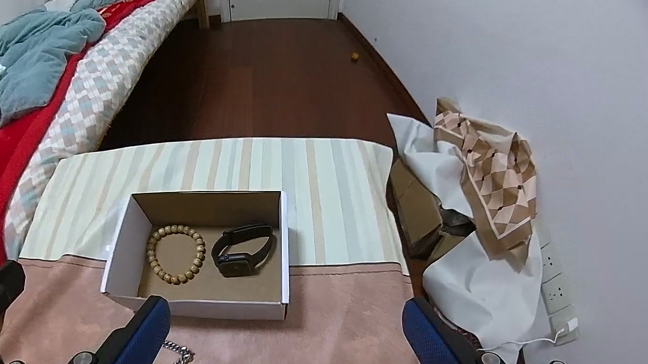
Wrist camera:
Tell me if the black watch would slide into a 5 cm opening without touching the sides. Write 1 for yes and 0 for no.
0
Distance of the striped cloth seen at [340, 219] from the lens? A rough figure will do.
36 cm
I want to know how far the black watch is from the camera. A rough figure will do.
30 cm
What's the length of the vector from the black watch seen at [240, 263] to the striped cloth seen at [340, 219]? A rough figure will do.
14 cm
